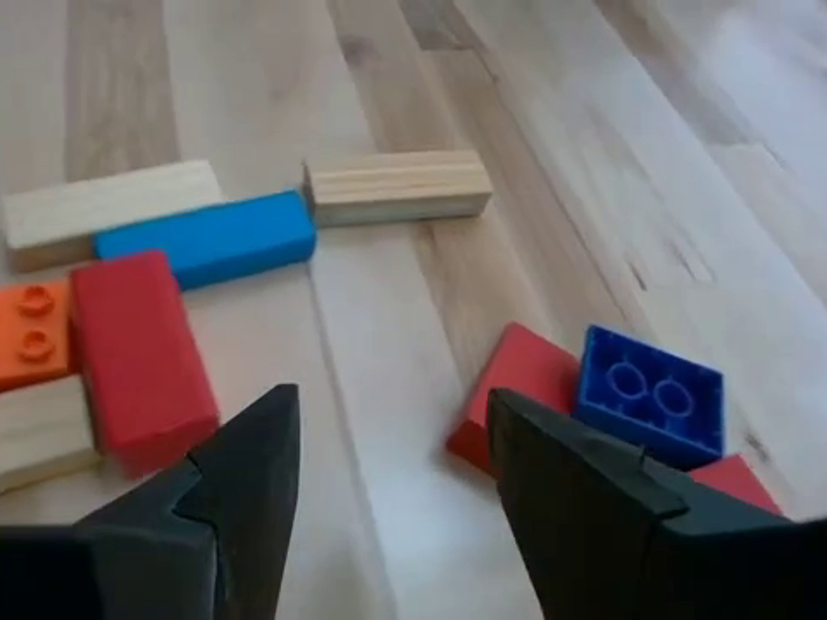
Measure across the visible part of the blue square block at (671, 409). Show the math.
Physical size: about 4.8 cm
Edges: (579, 374), (724, 429)
Size in pixels = sqrt((724 - 579)^2 + (429 - 374)^2) = 155 px
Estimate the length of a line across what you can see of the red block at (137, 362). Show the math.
Physical size: about 3.2 cm
Edges: (83, 380), (195, 345)
Size in pixels = sqrt((195 - 83)^2 + (380 - 345)^2) = 117 px
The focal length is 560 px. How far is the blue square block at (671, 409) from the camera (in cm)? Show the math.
Distance from the camera = focal length * physical size / size in pixels = 560 * 4.8 / 155 = 17.3 cm
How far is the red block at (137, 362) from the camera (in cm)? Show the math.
Distance from the camera = focal length * physical size / size in pixels = 560 * 3.2 / 117 = 15.3 cm
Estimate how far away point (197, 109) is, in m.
0.254
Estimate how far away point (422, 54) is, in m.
0.298
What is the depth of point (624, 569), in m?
0.060
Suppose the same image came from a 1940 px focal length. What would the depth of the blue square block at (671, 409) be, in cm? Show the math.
Distance from the camera = focal length * physical size / size in pixels = 1940 * 4.8 / 155 = 60.1 cm
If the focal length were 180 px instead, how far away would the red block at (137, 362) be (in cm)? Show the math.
Distance from the camera = focal length * physical size / size in pixels = 180 * 3.2 / 117 = 4.9 cm
